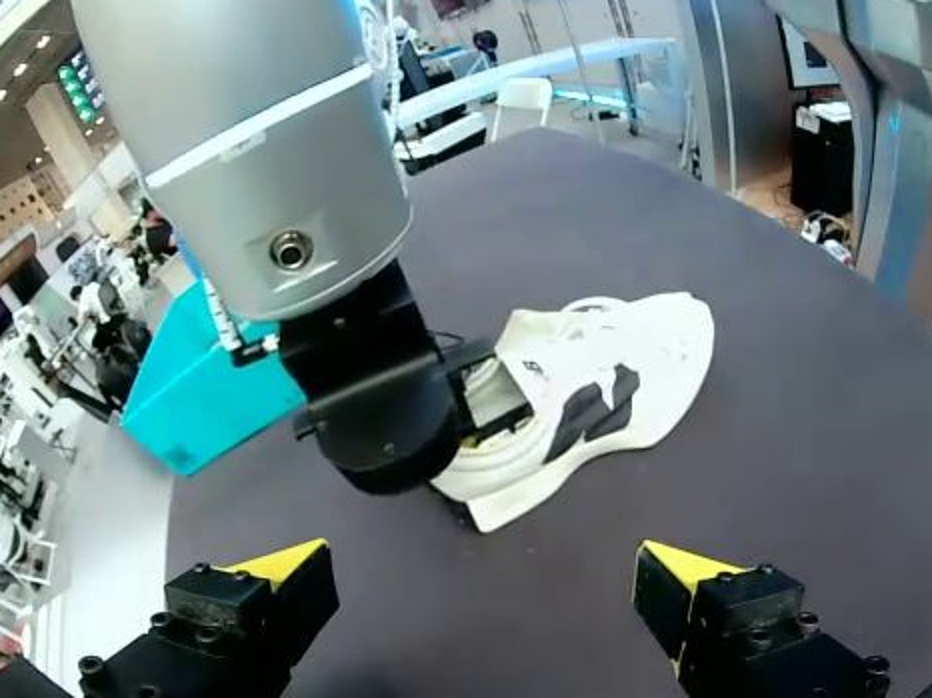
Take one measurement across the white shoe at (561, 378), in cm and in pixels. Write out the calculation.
True size ≈ 12.8 cm
Opposite edges: (524, 310), (602, 454)
Size in pixels = √((602 - 524)² + (454 - 310)²) = 164 px
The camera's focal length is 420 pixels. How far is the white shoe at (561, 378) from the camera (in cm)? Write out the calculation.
Depth = focal length × true size / size in pixels = 420 × 12.8 / 164 = 32.8 cm
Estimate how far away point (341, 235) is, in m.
0.132
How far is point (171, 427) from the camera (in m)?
0.454
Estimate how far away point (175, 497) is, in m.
0.498
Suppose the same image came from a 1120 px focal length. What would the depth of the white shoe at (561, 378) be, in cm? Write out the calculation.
Depth = focal length × true size / size in pixels = 1120 × 12.8 / 164 = 87.4 cm
